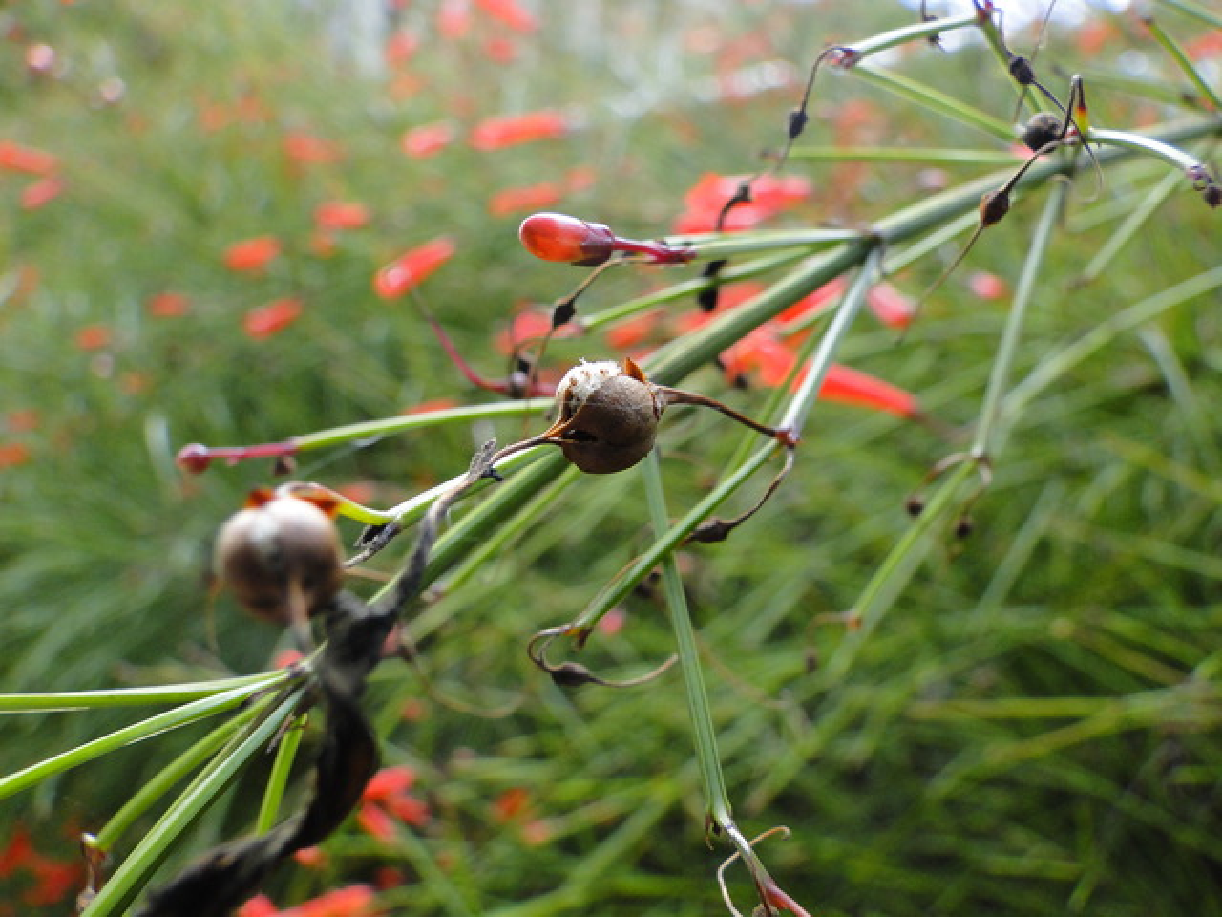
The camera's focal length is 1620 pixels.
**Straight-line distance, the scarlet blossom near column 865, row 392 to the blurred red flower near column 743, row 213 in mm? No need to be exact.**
About 49 mm.

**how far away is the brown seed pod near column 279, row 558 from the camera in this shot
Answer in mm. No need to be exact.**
About 75 mm.

